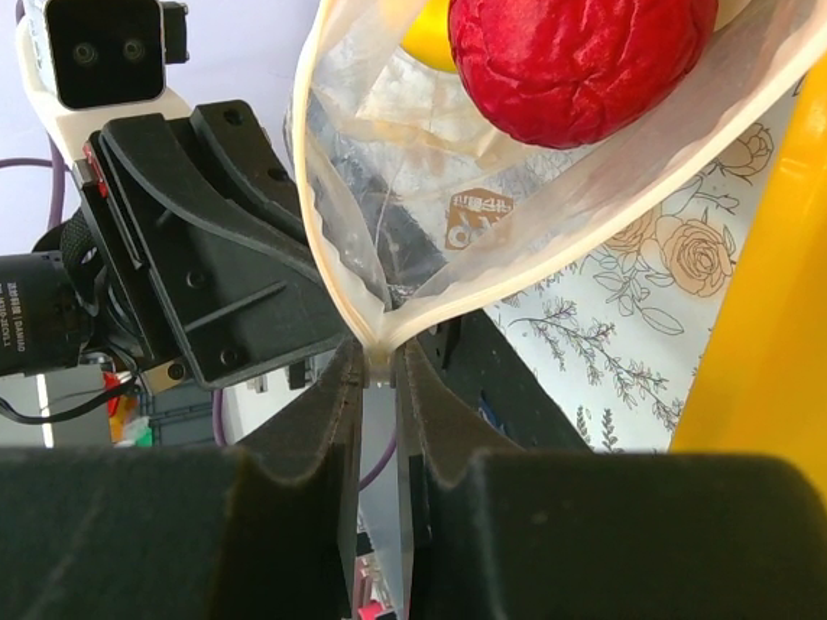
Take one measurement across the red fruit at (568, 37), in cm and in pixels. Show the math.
Actual size: about 6.1 cm
Opposite edges: (450, 37), (709, 37)
Size in the image = 709 - 450 = 259 px
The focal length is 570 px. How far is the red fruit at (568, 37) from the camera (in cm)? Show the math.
Distance from the camera = focal length * actual size / size in the image = 570 * 6.1 / 259 = 13.4 cm
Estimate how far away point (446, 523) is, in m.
0.05
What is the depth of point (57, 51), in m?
0.20
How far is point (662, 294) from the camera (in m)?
0.21
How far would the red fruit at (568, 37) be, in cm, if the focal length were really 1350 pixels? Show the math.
Distance from the camera = focal length * actual size / size in the image = 1350 * 6.1 / 259 = 31.8 cm
